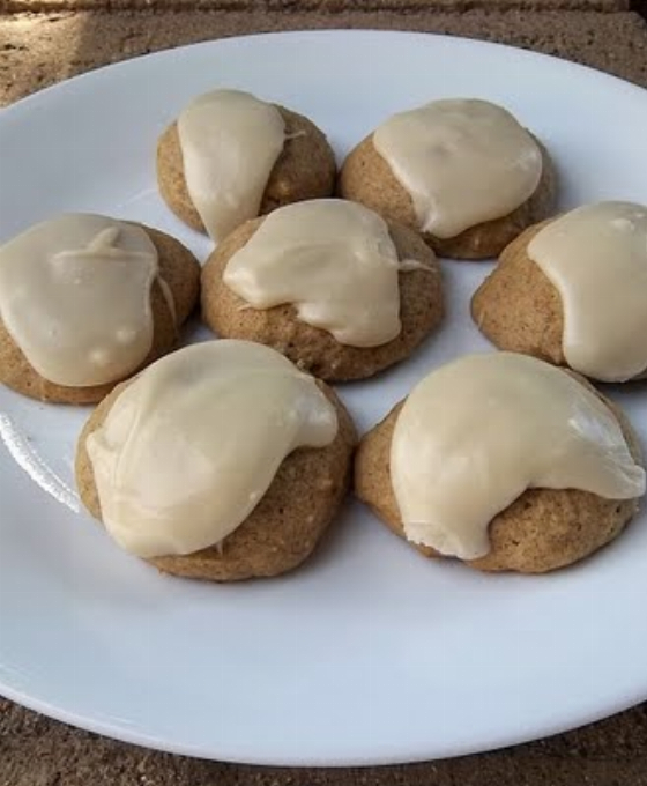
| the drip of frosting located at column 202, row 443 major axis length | 2.3 inches |
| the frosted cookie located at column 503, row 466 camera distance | 16.0 inches |
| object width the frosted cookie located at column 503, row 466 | 2.6 inches |
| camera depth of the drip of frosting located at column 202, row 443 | 16.1 inches |
